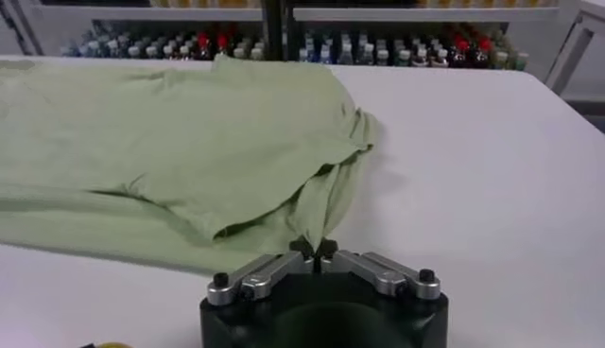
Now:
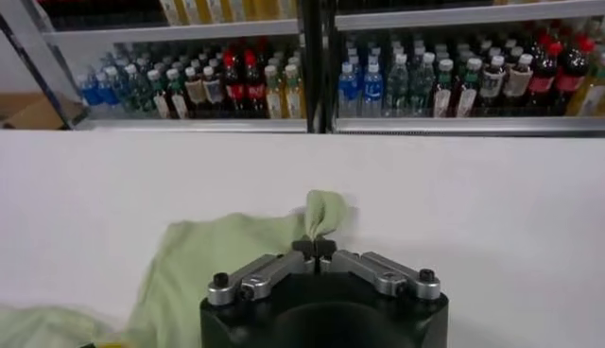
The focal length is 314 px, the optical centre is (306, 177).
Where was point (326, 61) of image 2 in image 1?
[285, 45]
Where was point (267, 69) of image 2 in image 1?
[235, 50]
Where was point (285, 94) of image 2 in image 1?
hidden
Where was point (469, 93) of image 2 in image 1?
hidden
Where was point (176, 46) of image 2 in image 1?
[154, 29]
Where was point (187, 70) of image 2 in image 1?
[165, 48]
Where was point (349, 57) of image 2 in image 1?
[306, 44]
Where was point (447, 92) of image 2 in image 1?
hidden
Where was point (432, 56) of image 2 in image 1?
[372, 46]
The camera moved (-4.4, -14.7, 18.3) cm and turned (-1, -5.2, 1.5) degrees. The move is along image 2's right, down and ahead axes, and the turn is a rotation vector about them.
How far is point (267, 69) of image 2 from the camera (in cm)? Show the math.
In image 1: (235, 50)
Lens distortion: small
With the camera's turn undone = (235, 50) rotated by (1, 5.2, -1.5) degrees = (261, 47)
Disparity in y = 47 − 69 = -22 px
Pixels from centre = 47 − 177 = -130 px
Depth = (focal length × move down − pixels from centre × move ahead) / disparity = (314 × (-14.7) − (-130) × 18.3) / (-22) = (-4615.8 − (-2379)) / (-22) = -2236.8 / (-22) = 101.7 cm
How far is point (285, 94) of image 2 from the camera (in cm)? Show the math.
In image 1: hidden, so can't triangulate
Estimated depth ≈ 107.6 cm
